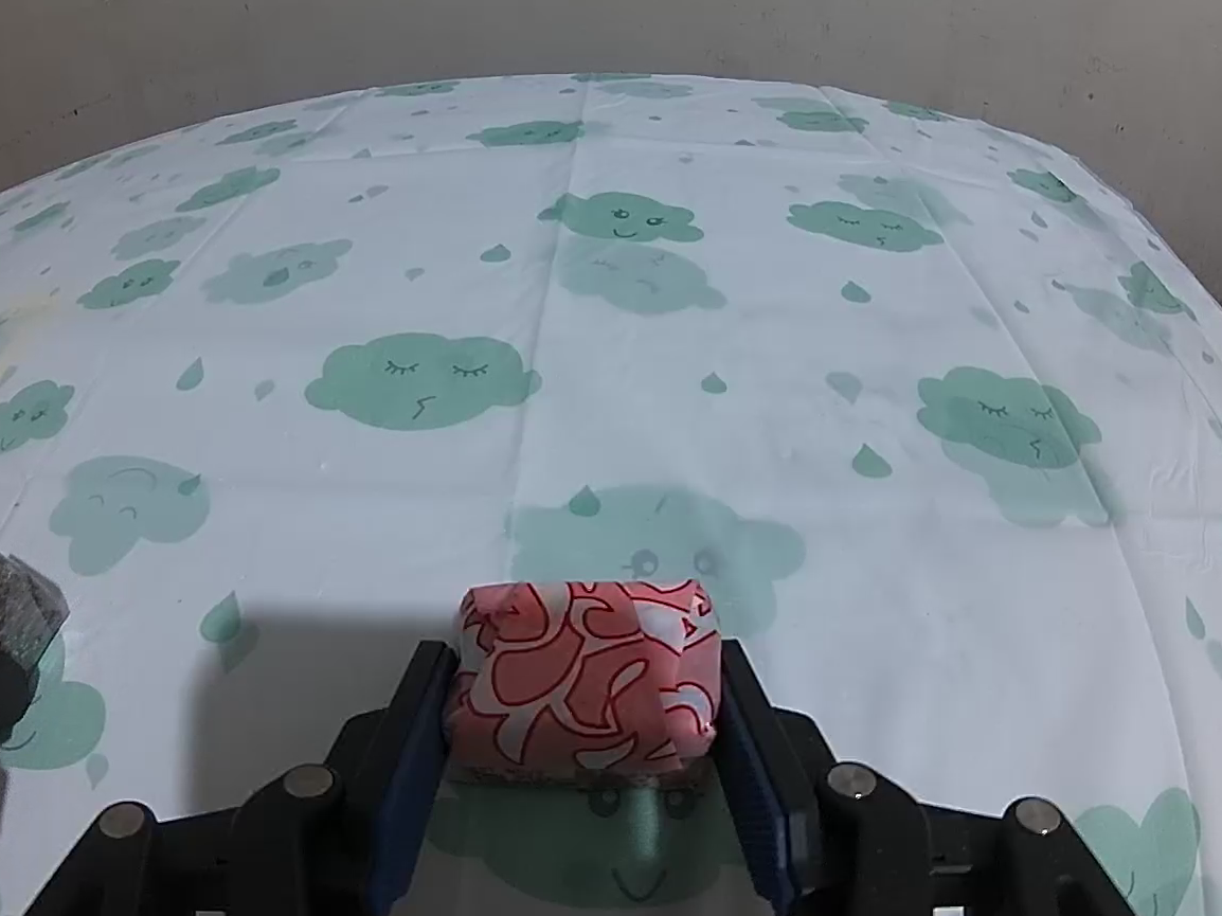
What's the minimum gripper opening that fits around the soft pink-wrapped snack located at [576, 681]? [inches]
1.7 in
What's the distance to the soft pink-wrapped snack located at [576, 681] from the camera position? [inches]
3.9 in
